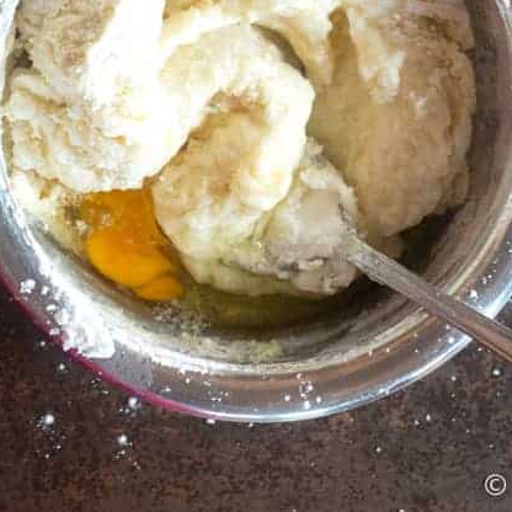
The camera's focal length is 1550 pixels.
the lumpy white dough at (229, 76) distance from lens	51.3 centimetres
